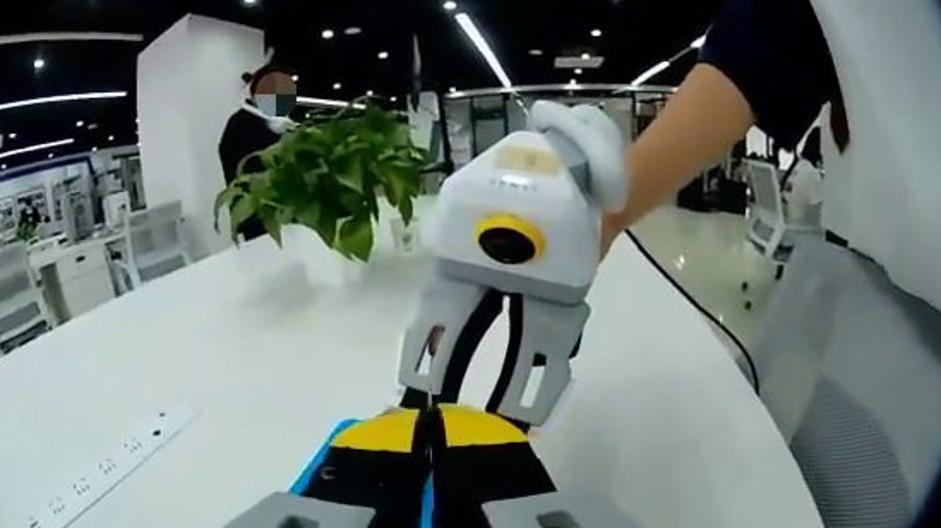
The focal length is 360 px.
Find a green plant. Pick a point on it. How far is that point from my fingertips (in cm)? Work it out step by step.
Where the fingertips would meet: at (436, 414), depth ≈ 11.6 cm
Green plant: at (321, 182), depth ≈ 55.8 cm
Ahead = object depth − fingertip depth = 55.8 − 11.6 = 44.2 cm
Right of the fingertips ≈ -17.1 cm
Down from the fingertips ≈ -15.8 cm
Straight-line distance = √(ahead² + right² + down²) = √(44.2² + (-17.1)² + (-15.8)²) = 50.0 cm
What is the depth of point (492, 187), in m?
0.125
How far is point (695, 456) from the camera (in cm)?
18.9
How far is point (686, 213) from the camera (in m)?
4.456
